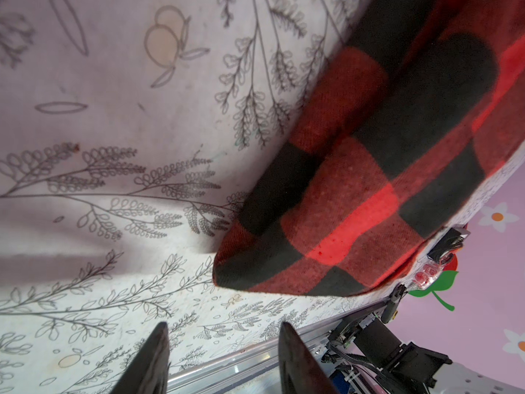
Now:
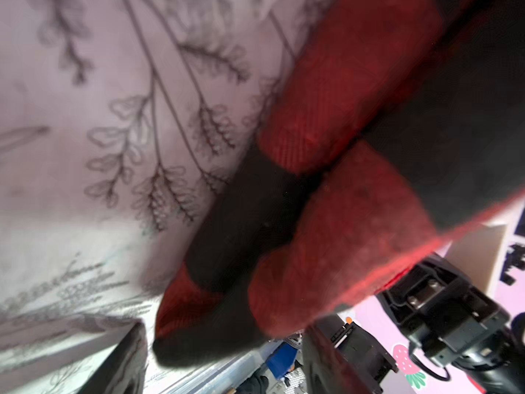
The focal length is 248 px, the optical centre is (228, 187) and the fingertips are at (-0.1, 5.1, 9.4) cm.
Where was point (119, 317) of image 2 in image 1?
[209, 223]
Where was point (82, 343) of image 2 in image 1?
[185, 236]
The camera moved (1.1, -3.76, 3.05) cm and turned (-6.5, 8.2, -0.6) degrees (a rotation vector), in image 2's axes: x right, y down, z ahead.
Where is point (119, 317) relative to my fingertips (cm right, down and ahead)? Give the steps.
Match in image 1: (209, 223)
Lens distortion: small
With the camera's turn undone = (209, 223) rotated by (6.5, -8.2, 0.6) degrees = (173, 195)
Parallax in y = 195 - 317 = -122 px
Pixels from centre = 195 - 187 = 8 px
Depth = (focal length * move down - pixels from centre * move ahead) / parallax = (248 * (-3.76) - 8 * 3.05) / (-122) = (-932.48 - 24.4) / (-122) = -956.88 / (-122) = 7.8 cm
Right of the camera ~ -3.4 cm
Down from the camera ~ 3.8 cm
From the fingertips = (right, down, depth) - fingertips = (-3.4, 3.8, 7.8) - (-0.1, 5.1, 9.4) = (-3.3, -1.3, -1.6) cm
Between the fingers? no
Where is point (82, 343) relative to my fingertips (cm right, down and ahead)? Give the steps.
Match in image 1: (185, 236)
Lens distortion: small
With the camera's turn undone = (185, 236) rotated by (6.5, -8.2, 0.6) degrees = (148, 208)
Parallax in y = 208 - 343 = -135 px
Pixels from centre = 208 - 187 = 21 px
Depth = (focal length * move down - pixels from centre * move ahead) / parallax = (248 * (-3.76) - 21 * 3.05) / (-135) = (-932.48 - 64.05) / (-135) = -996.53 / (-135) = 7.4 cm
Right of the camera ~ -4.3 cm
Down from the camera ~ 4.3 cm
From the fingertips = (right, down, depth) - fingertips = (-4.3, 4.3, 7.4) - (-0.1, 5.1, 9.4) = (-4.2, -0.8, -2.0) cm
Between the fingers? maybe
